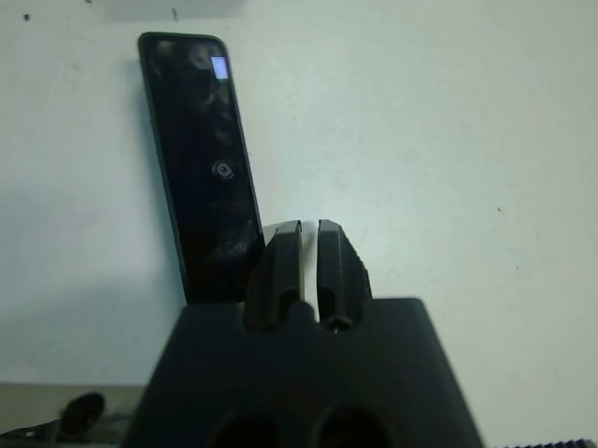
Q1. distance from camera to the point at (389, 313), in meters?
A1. 0.060

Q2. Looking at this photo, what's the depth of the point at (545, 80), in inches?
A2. 7.4

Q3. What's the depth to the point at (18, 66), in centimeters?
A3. 8.5

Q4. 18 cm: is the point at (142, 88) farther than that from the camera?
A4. no

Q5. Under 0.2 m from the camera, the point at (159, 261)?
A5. yes

